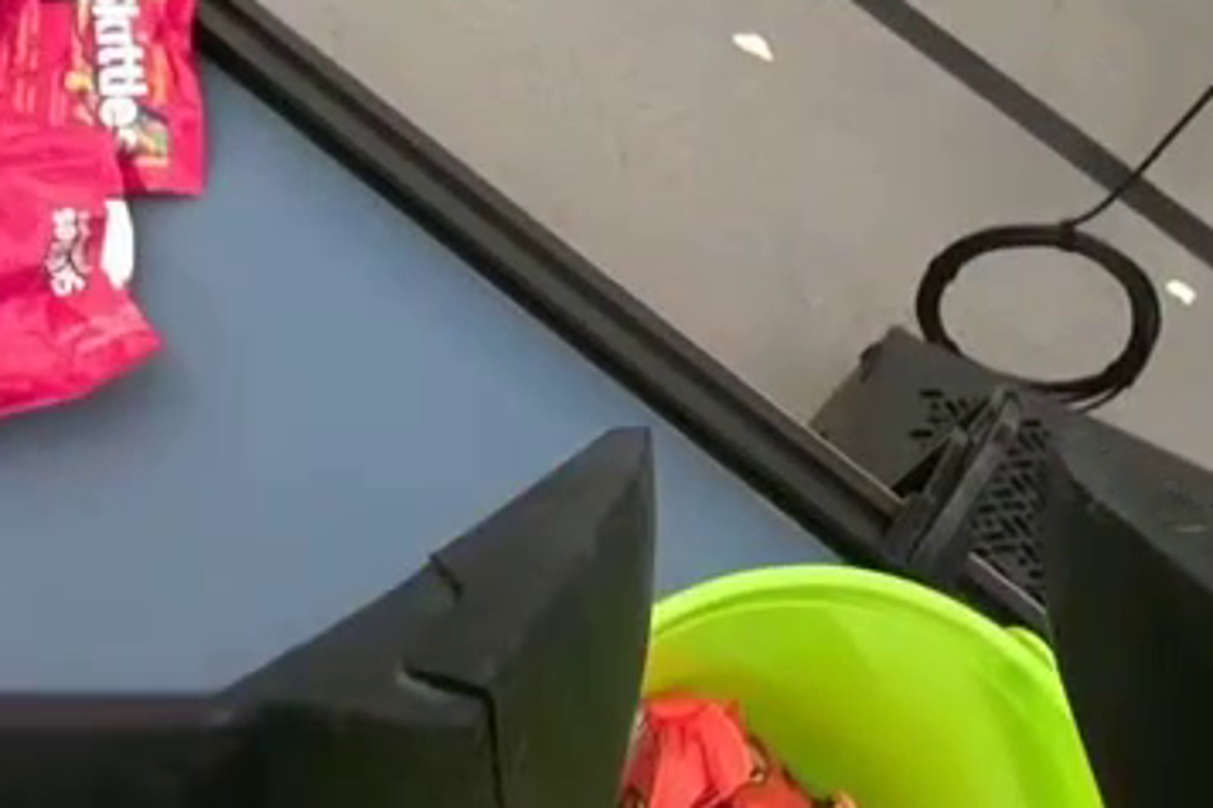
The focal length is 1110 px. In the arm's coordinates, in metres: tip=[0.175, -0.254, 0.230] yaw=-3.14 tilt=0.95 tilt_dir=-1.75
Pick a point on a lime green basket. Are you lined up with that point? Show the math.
Lime green basket: pixel (901, 697)
Where the gripper would land if lowered straight down: (578, 795)
Offset right in the picture ≈ 0.064 m
Offset up in the picture ≈ 0.013 m
Picture right, in the arm's axes = (cos(yaw), sin(yaw)) = (cos(-3.14), sin(-3.14)) = (-1.000, -0.002)
Picture up, in the arm's axes = (-sin(yaw), cos(yaw)) = (0.002, -1.000)
Move = offset right × picture right + offset up × picture up = 0.064 × (-1.000, -0.002) + 0.013 × (0.002, -1.000) = (-0.064, -0.013) m
New position = tip + move = (0.175, -0.254) + (-0.064, -0.013) = (0.111, -0.267) m
Length of the move = √((-0.064)² + (-0.013)²) = 0.065 m
Lined up (within 0.02 m)? 0.065 ≥ 0.02, so no
